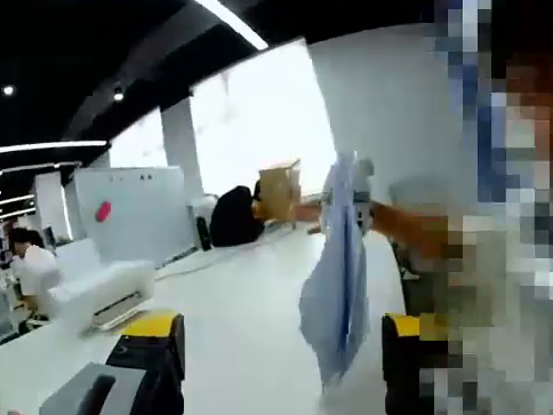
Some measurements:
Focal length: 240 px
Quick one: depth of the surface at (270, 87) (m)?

roughly 2.56 metres

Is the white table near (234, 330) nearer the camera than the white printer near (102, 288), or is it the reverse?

the white table

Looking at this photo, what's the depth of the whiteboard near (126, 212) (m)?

roughly 1.15 metres

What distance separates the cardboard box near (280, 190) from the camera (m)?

roughly 1.80 metres

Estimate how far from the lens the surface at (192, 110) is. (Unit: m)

roughly 3.06 metres

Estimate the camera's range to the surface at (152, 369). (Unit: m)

roughly 0.06 metres

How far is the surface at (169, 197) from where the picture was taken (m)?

roughly 1.52 metres

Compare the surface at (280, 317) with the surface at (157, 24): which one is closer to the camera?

the surface at (280, 317)

